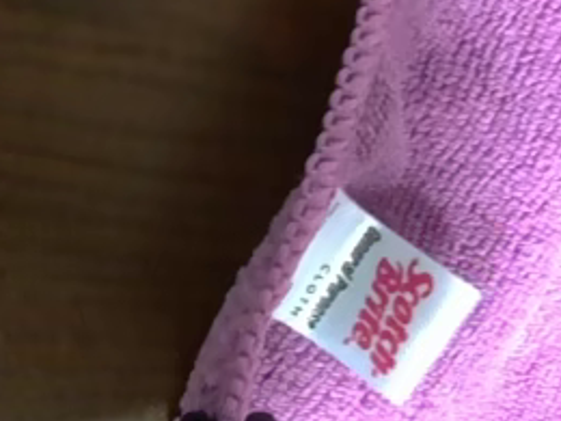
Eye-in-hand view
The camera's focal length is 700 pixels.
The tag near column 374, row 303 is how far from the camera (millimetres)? 104 mm
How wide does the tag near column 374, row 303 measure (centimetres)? 2.0 cm
